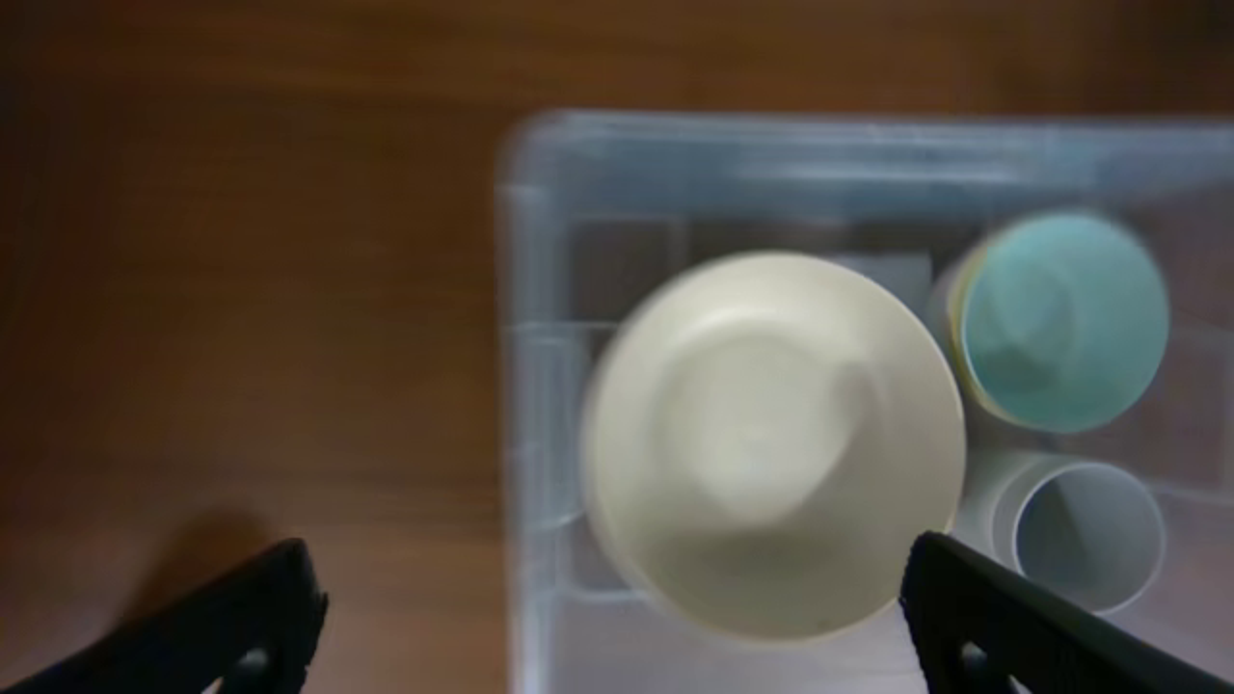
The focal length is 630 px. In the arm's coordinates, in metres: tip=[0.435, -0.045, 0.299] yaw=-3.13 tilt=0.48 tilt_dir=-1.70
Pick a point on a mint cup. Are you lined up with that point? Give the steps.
Mint cup: pixel (1065, 305)
Spot straight below the gripper: (583, 420)
Gap right in the picture ~ 0.309 m
Gap up in the picture ~ 0.070 m
Picture right, in the arm's axes = (cos(yaw), sin(yaw)) = (cos(-3.13), sin(-3.13)) = (-1.000, -0.012)
Picture up, in the arm's axes = (-sin(yaw), cos(yaw)) = (0.012, -1.000)
Move = gap right * picture right + gap up * picture up = 0.309 * (-1.000, -0.012) + 0.070 * (0.012, -1.000) = (-0.308, -0.074) m
Goal = tip + move = (0.435, -0.045) + (-0.308, -0.074) = (0.127, -0.119) m
Length of the move = sqrt((-0.308)**2 + (-0.074)**2) = 0.317 m
Lined up (within 0.02 m)? 0.317 >= 0.02, so no
